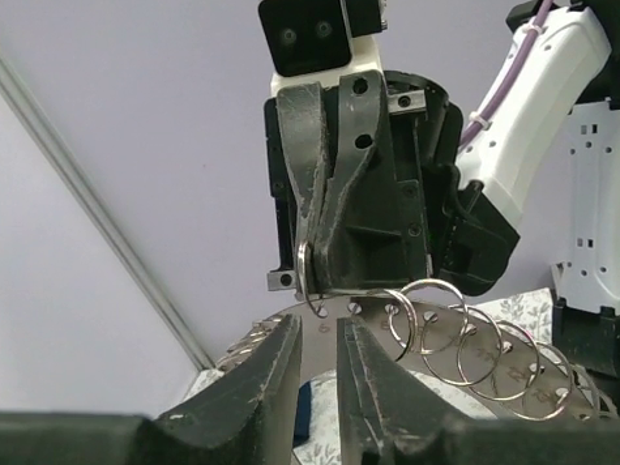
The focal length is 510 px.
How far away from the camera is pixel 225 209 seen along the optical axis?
0.93m

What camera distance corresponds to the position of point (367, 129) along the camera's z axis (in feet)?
0.69

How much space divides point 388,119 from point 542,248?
69.3 cm

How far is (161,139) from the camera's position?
898mm

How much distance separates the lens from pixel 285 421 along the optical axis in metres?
0.10

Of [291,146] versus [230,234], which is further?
[230,234]

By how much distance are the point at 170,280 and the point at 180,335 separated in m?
0.13

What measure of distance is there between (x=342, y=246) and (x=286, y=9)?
130 mm

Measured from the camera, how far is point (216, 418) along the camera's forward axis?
7.4 cm

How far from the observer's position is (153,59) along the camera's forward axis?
0.84 metres

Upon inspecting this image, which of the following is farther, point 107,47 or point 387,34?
point 107,47

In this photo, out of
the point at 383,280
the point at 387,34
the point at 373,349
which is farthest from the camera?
the point at 387,34

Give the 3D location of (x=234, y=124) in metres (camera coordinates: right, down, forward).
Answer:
(-0.124, -0.176, 0.853)

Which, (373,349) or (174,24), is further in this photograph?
(174,24)

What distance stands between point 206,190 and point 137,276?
24.9 centimetres

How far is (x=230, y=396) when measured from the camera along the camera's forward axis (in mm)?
85

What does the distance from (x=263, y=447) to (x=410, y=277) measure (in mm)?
156

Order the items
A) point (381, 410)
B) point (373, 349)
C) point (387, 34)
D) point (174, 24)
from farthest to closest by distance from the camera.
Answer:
point (174, 24)
point (387, 34)
point (373, 349)
point (381, 410)

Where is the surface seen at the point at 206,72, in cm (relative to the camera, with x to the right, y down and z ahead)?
(-16.3, -25.2, 82.4)

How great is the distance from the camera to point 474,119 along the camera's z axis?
15.02 inches

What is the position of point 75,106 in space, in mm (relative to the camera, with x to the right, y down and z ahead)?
(-409, -218, 908)

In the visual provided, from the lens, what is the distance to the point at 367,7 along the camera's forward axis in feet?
0.81

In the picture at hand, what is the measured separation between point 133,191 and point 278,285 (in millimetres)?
788
